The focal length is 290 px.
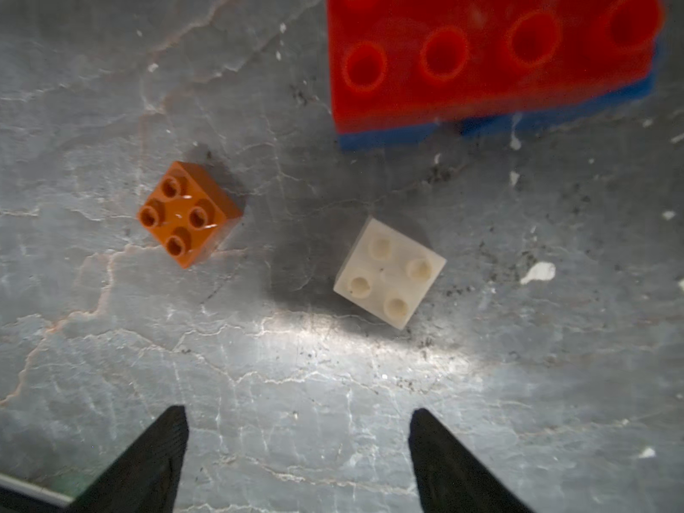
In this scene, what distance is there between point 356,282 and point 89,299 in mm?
148

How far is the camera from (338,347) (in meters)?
0.14

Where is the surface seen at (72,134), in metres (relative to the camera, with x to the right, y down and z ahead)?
(-0.133, -0.056, 0.125)

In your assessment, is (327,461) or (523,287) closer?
(523,287)

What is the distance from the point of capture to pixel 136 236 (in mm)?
133

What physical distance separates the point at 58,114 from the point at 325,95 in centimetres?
13.2

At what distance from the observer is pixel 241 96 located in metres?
0.12

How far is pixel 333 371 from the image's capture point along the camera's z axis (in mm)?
143

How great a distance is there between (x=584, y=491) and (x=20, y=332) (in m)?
0.31

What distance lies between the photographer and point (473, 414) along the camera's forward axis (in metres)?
0.14

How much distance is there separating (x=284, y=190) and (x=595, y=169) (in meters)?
0.12

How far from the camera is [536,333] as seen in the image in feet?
0.45

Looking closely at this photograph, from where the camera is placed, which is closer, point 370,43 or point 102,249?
point 370,43

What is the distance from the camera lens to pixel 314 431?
0.493 ft

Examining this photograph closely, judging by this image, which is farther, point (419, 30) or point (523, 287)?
point (523, 287)

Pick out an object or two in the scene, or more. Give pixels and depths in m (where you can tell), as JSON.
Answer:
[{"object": "long red brick", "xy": [483, 57], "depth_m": 0.065}, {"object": "blue brick", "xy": [387, 136]}, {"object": "white brick", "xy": [390, 271], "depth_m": 0.111}, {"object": "brown brick", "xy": [188, 212], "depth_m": 0.110}]

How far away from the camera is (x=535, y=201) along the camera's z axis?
0.12 meters

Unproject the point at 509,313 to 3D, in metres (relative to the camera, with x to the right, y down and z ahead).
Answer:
(0.070, 0.023, 0.134)
